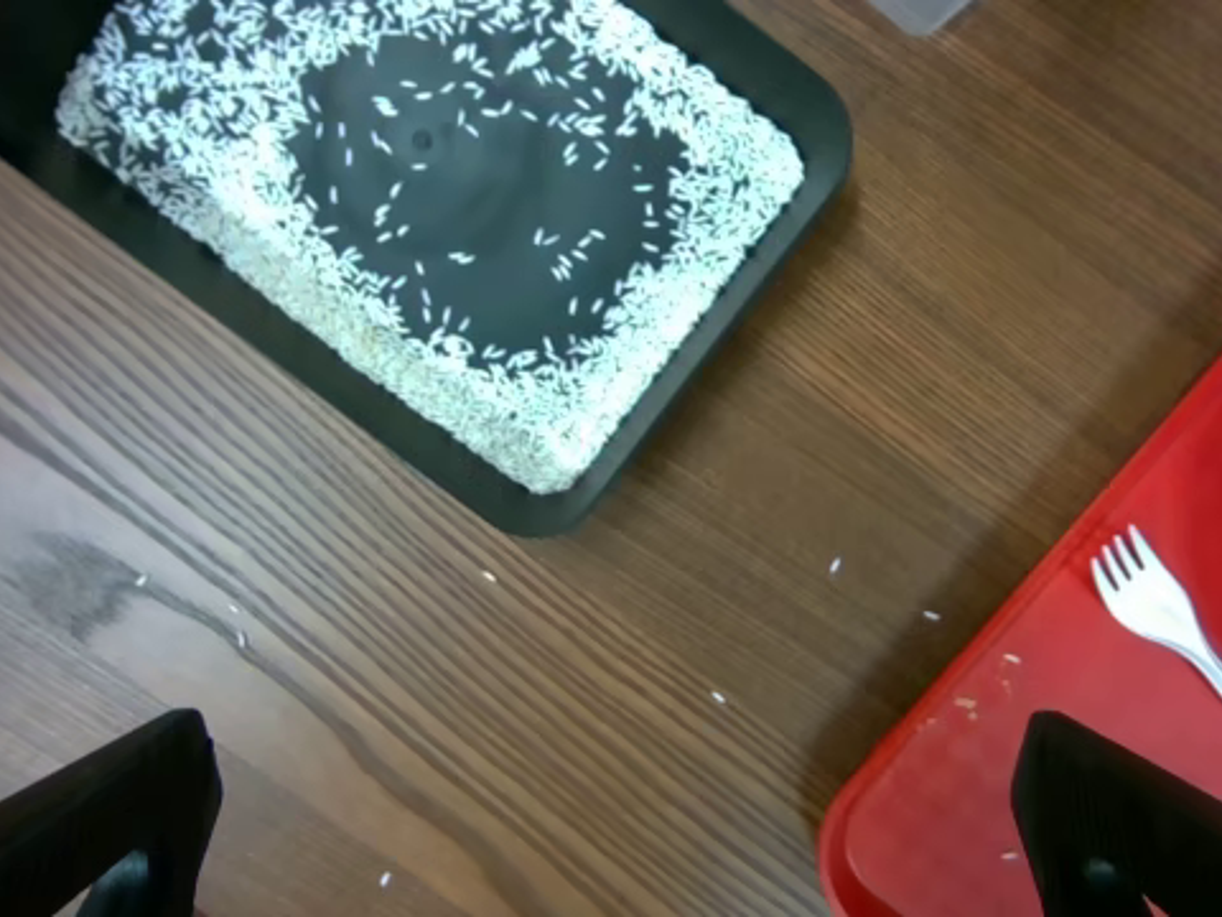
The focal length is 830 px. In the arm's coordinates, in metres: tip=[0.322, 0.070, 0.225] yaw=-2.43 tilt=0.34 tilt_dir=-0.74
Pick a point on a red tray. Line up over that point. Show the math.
Red tray: at (917, 839)
Going straight down, the gripper lands at: (645, 477)
Gap right in the image ≈ 0.117 m
Gap up in the image ≈ -0.151 m
Image right, in the arm's axes = (cos(yaw), sin(yaw)) = (cos(-2.43), sin(-2.43)) = (-0.757, -0.653)
Image up, in the arm's axes = (-sin(yaw), cos(yaw)) = (0.653, -0.757)
Move = gap right · image right + gap up · image up = 0.117 · (-0.757, -0.653) + (-0.151) · (0.653, -0.757) = (-0.187, 0.038) m
Goal = tip + move = (0.322, 0.070) + (-0.187, 0.038) = (0.135, 0.108) m
Length of the move = √((-0.187)² + 0.038²) = 0.191 m
Lined up to begin with (within 0.02 m)? 0.191 ≥ 0.02, so no
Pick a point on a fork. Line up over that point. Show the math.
Fork: at (1144, 597)
Going straight down, the gripper lands at: (645, 477)
Gap right in the image ≈ 0.197 m
Gap up in the image ≈ -0.043 m
Image right, in the arm's axes = (cos(yaw), sin(yaw)) = (cos(-2.43), sin(-2.43)) = (-0.757, -0.653)
Image up, in the arm's axes = (-sin(yaw), cos(yaw)) = (0.653, -0.757)
Move = gap right · image right + gap up · image up = 0.197 · (-0.757, -0.653) + (-0.043) · (0.653, -0.757) = (-0.177, -0.096) m
Goal = tip + move = (0.322, 0.070) + (-0.177, -0.096) = (0.145, -0.026) m
Length of the move = √((-0.177)² + (-0.096)²) = 0.201 m
Lined up to begin with (within 0.02 m)? 0.201 ≥ 0.02, so no
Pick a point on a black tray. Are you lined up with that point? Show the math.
Black tray: at (24, 39)
Going straight down, the gripper lands at: (645, 477)
Gap right in the image ≈ -0.225 m
Gap up in the image ≈ 0.158 m
Image right, in the arm's axes = (cos(yaw), sin(yaw)) = (cos(-2.43), sin(-2.43)) = (-0.757, -0.653)
Image up, in the arm's axes = (-sin(yaw), cos(yaw)) = (0.653, -0.757)
Move = gap right · image right + gap up · image up = -0.225 · (-0.757, -0.653) + 0.158 · (0.653, -0.757) = (0.273, 0.027) m
Goal = tip + move = (0.322, 0.070) + (0.273, 0.027) = (0.595, 0.097) m
Length of the move = √(0.273² + 0.027²) = 0.274 m
Lined up (within 0.02 m)? 0.274 ≥ 0.02, so no
